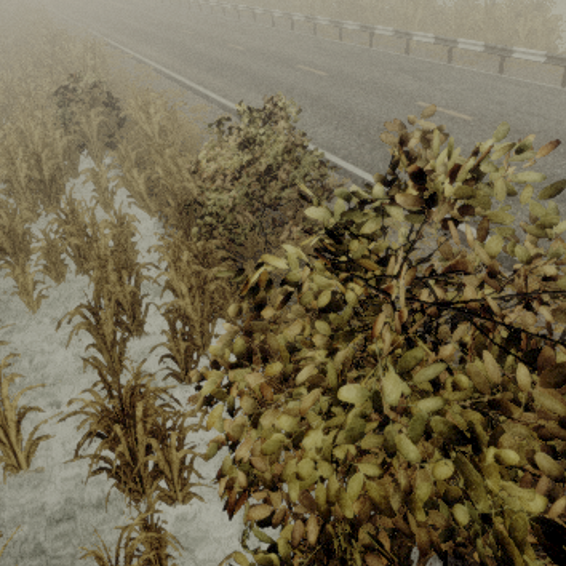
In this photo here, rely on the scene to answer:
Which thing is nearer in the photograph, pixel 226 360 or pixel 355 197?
pixel 355 197

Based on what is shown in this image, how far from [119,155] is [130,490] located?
24.0 feet

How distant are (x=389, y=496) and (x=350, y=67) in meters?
16.2

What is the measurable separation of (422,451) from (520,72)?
1622 cm

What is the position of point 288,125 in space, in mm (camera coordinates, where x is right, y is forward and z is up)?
(69, 7314, 2333)

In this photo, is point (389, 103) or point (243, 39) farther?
point (243, 39)

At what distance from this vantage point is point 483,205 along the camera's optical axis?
345cm

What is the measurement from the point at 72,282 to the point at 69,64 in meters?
11.9

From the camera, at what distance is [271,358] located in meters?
6.51

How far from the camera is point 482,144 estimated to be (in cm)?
355

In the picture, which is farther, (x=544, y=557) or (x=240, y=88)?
(x=240, y=88)

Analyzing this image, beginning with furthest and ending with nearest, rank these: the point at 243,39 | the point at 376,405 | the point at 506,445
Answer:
the point at 243,39, the point at 376,405, the point at 506,445

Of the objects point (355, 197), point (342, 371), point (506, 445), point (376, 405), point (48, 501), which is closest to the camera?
point (506, 445)

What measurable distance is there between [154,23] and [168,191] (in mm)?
24342

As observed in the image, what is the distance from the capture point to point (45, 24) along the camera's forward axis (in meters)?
24.0

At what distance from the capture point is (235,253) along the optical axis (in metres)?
8.73

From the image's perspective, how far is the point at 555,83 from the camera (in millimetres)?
14805

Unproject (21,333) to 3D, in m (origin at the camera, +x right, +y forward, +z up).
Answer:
(-4.21, 7.97, -0.79)

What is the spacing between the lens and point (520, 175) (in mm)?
3391

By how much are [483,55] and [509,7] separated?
2.19 metres

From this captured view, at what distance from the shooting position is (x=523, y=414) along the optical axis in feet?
9.13

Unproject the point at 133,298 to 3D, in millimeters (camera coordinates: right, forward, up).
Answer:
(-2178, 7289, -193)

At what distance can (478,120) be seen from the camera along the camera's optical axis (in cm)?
1227
